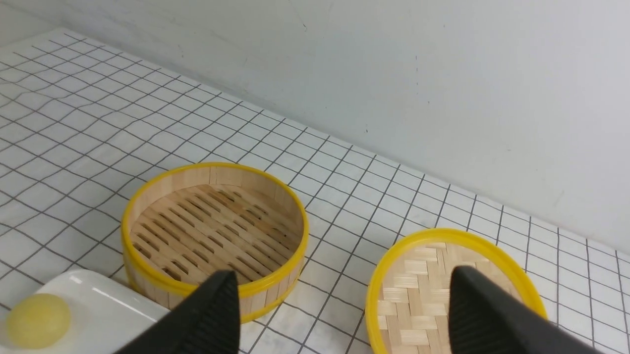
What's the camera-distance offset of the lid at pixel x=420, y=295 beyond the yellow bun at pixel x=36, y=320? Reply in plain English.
It's 10.6 cm farther away.
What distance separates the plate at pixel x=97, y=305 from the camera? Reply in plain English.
That's 50.6 cm.
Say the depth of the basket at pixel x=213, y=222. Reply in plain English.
Around 61.0 cm.
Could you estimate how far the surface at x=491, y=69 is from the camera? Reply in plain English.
Maybe 68.5 cm.
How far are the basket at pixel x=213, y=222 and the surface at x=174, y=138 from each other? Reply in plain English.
Roughly 24.5 cm in a straight line.
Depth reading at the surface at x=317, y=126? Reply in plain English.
It's about 88.5 cm away.
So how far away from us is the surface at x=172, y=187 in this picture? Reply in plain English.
Approximately 63.0 cm.
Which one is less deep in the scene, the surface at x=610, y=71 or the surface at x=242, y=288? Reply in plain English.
Should be the surface at x=242, y=288.
